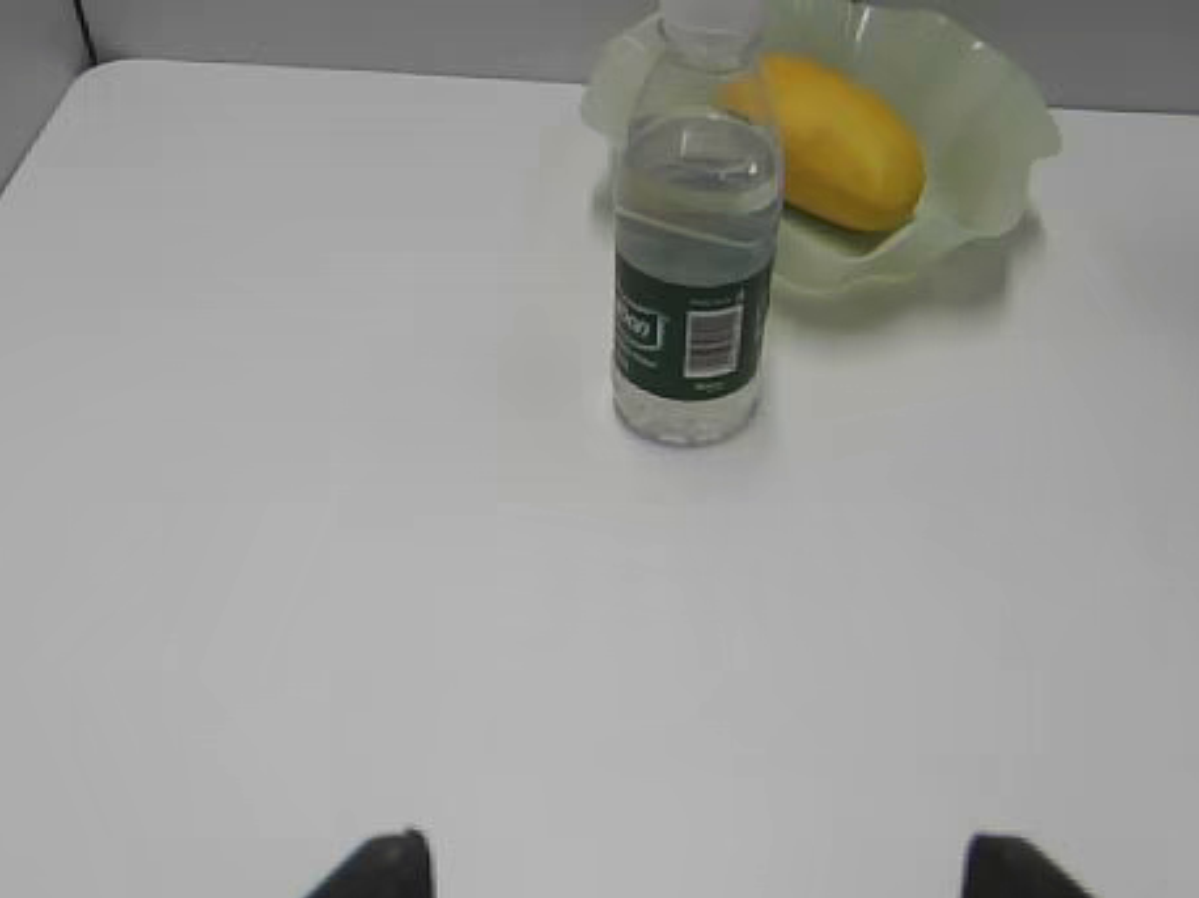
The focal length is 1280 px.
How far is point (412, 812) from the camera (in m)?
0.391
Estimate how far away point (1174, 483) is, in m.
0.508
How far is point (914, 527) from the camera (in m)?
0.483
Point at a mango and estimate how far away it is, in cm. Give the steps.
Position in the image: (849, 145)
Edge pixels: (833, 72), (865, 229)
Size in pixels = √((865 - 833)² + (229 - 72)²) = 160 px
Physical size ≈ 7.4 cm
Distance from the camera = focal length · physical size / size in pixels = 1280 · 7.4 / 160 = 59.2 cm
